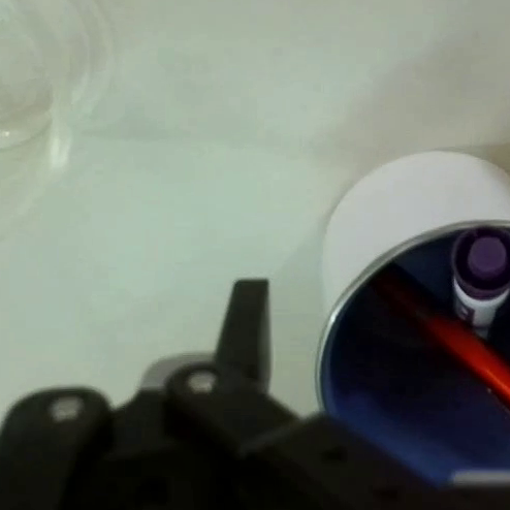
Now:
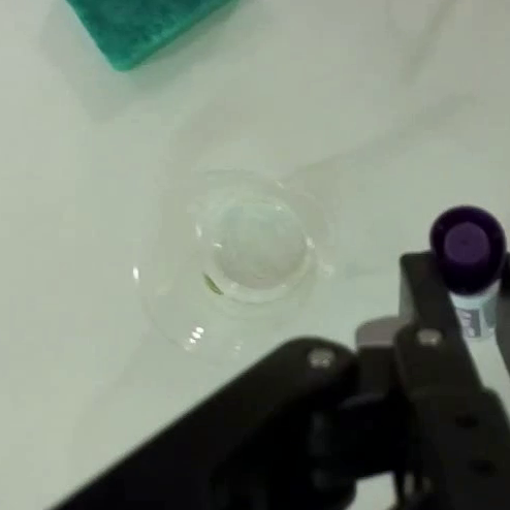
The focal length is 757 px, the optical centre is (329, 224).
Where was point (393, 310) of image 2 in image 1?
[191, 195]
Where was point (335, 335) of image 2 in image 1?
[97, 216]
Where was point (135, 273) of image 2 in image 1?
out of view
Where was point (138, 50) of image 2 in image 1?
out of view
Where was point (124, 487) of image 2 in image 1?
on the gripper
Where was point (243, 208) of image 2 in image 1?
out of view
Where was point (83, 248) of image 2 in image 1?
out of view
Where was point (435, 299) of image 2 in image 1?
on the gripper
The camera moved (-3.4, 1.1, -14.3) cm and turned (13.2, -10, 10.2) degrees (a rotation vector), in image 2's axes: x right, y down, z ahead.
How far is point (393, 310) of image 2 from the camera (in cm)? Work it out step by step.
Match in image 1: (191, 195)
Lens distortion: small
With the camera's turn undone = (191, 195) rotated by (-13.2, 10, -10.2) degrees = (336, 383)
Parallax in y = 383 - 310 = 73 px
Pixels from centre = 383 - 224 = 159 px
Depth = (focal length · move down - pixels from centre · move ahead) / parallax = (757 · 1.1 - 159 · (-14.3)) / 73 = (832.7 - (-2273.7)) / 73 = 3106.4 / 73 = 42.6 cm
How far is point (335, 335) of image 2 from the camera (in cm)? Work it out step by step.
Match in image 1: (97, 216)
Lens distortion: small
With the camera's turn undone = (97, 216) rotated by (-13.2, 10, -10.2) degrees = (248, 419)
Parallax in x = 248 - 335 = -87 px
Pixels from centre = 248 - 329 = -81 px
Depth = (focal length · move right - pixels from centre · move ahead) / parallax = (757 · (-3.4) - (-81) · (-14.3)) / (-87) = (-2573.8 - 1158.3) / (-87) = -3732.1 / (-87) = 42.9 cm
